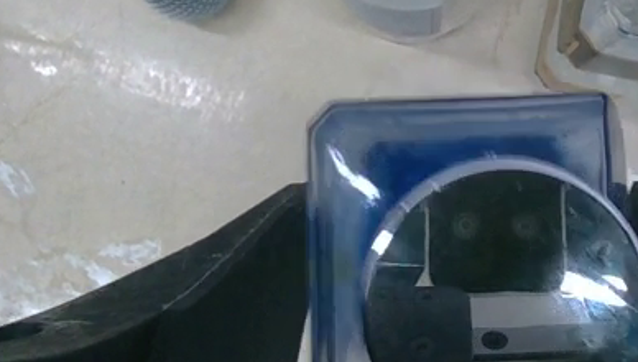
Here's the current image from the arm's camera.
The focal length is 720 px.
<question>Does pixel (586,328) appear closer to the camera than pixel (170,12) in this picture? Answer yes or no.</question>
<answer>Yes</answer>
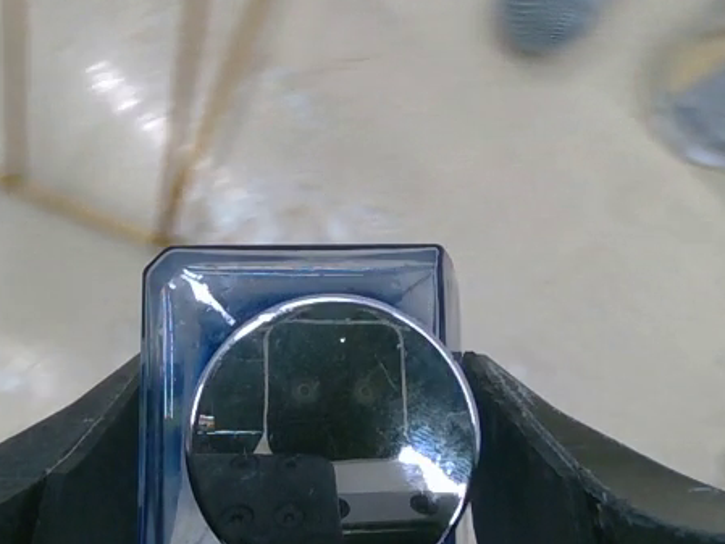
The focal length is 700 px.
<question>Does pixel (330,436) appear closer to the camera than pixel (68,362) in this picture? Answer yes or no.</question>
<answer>Yes</answer>
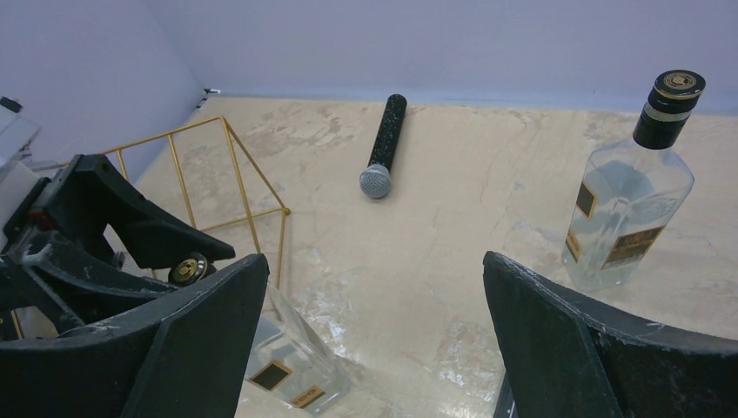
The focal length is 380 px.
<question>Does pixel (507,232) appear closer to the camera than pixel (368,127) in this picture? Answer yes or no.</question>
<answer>Yes</answer>
